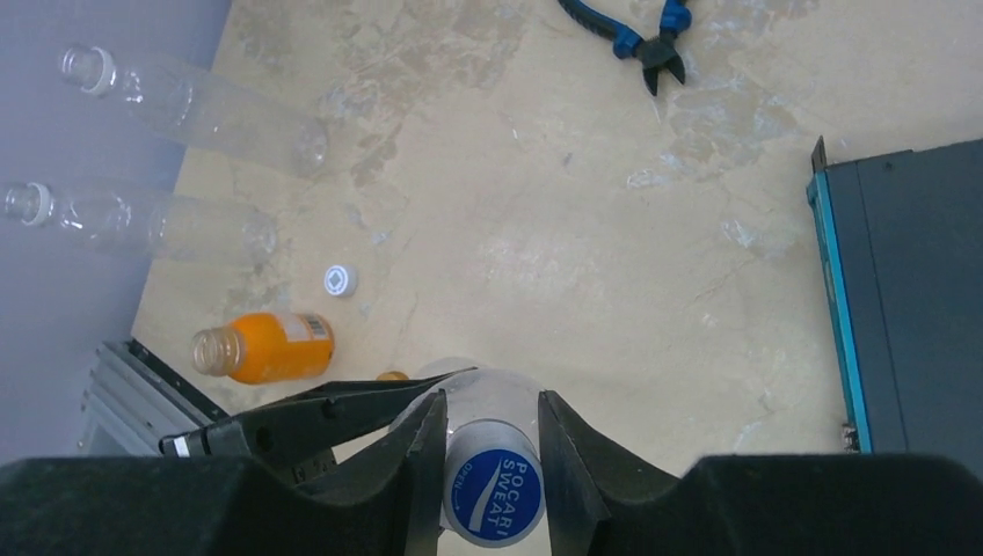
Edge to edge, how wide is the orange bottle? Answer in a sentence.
The estimated width of the orange bottle is 6.2 cm.
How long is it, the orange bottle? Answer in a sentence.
The actual length of the orange bottle is close to 11.6 cm.
